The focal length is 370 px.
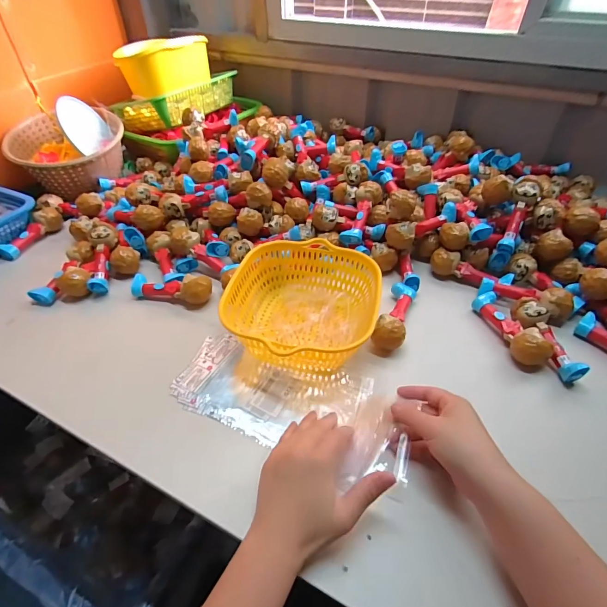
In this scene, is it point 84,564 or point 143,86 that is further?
point 143,86

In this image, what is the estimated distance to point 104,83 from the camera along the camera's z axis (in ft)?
3.000

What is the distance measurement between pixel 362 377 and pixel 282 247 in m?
0.229

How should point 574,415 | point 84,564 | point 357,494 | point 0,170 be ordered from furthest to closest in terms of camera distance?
point 0,170 > point 84,564 > point 574,415 > point 357,494

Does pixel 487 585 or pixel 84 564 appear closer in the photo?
pixel 487 585

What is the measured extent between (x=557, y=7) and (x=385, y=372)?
2.383ft

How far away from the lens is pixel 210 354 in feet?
1.647

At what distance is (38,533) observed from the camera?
0.719 m

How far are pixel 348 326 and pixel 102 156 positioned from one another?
63.6 centimetres

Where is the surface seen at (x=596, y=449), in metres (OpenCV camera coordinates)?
(0.360, 0.179, 0.450)

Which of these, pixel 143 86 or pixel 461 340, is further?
pixel 143 86

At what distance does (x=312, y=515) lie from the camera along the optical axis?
31.8cm

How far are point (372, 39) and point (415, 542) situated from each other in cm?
95.7

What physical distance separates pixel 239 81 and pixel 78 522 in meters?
1.123

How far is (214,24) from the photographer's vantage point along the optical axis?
1.022 metres

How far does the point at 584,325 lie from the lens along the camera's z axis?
1.674ft

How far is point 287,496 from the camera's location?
0.325 metres

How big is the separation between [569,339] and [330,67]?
80.8cm

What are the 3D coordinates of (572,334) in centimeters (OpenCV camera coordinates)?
(38.5, 4.5, 52.4)

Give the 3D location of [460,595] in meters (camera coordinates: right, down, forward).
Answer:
(0.143, 0.266, 0.333)

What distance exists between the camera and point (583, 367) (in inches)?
17.51

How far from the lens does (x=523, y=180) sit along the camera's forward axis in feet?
1.923

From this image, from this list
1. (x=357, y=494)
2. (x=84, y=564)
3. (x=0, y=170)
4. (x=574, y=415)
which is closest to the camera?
(x=357, y=494)
